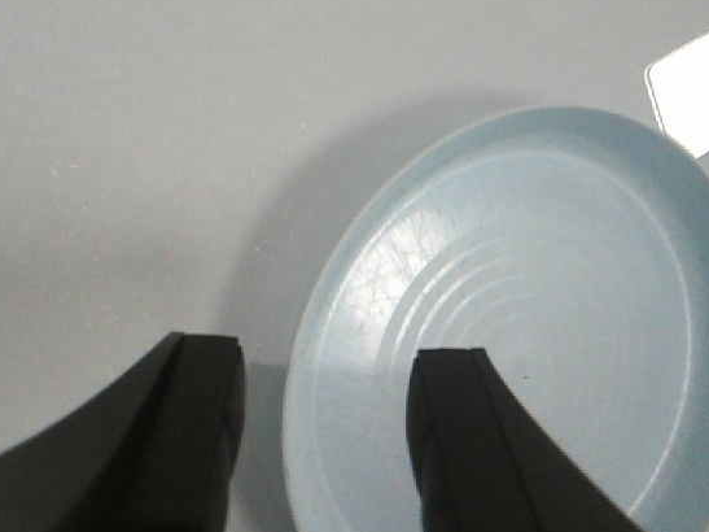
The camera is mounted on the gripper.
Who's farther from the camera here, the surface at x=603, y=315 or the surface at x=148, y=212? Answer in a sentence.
Measured from the camera, the farther of the surface at x=603, y=315 and the surface at x=148, y=212 is the surface at x=603, y=315.
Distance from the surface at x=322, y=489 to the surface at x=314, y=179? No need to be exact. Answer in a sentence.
From the surface at x=314, y=179 to the surface at x=322, y=489 it is 97 mm.
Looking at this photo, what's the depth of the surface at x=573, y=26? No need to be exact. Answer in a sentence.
The range from the camera to the surface at x=573, y=26 is 218 mm.
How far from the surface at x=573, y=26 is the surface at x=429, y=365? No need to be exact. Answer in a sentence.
Taking depth into account, the surface at x=429, y=365 and the surface at x=573, y=26 are 160 mm apart.
